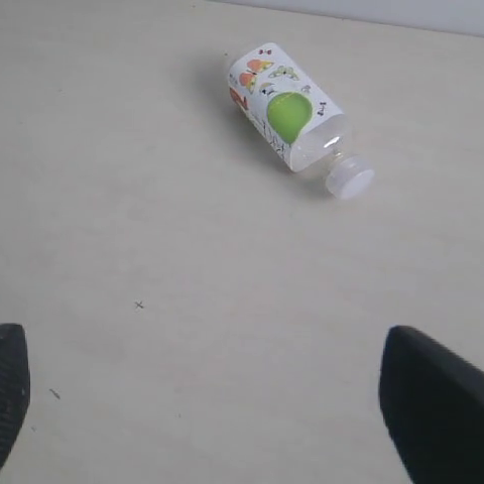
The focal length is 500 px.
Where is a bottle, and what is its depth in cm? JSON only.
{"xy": [308, 130], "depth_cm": 45.1}
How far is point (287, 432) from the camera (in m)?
0.406
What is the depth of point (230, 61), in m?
0.586
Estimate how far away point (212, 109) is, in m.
0.561
